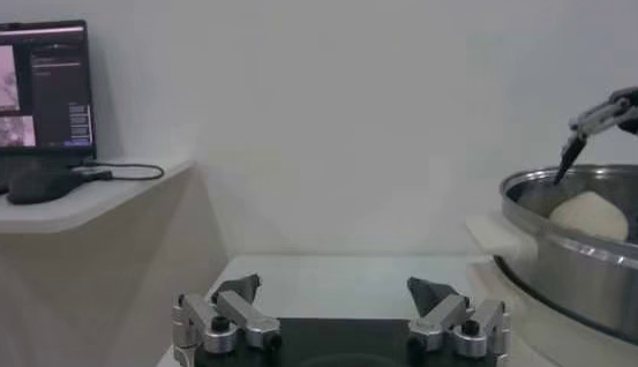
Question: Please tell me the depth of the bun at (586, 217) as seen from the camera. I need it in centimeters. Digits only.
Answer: 41.6

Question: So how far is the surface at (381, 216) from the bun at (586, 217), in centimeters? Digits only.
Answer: 36.6

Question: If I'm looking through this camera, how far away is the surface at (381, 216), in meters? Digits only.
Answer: 0.736

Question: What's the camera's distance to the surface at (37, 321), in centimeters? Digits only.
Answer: 89.1

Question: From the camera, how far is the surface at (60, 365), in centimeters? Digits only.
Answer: 91.6

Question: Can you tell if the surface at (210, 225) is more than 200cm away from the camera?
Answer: no

